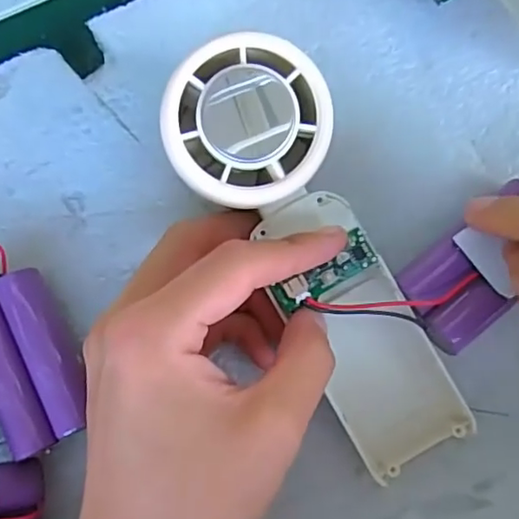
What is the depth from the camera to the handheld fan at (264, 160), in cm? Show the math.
Edges: (206, 42), (450, 438)
Physical size across the line of sight: about 16.6 cm
Size in pixels = sqrt((450 - 206)^2 + (438 - 42)^2) = 465 px
Focal length: about 580 px
Depth = focal length * physical size / size in pixels = 580 * 16.6 / 465 = 20.7 cm
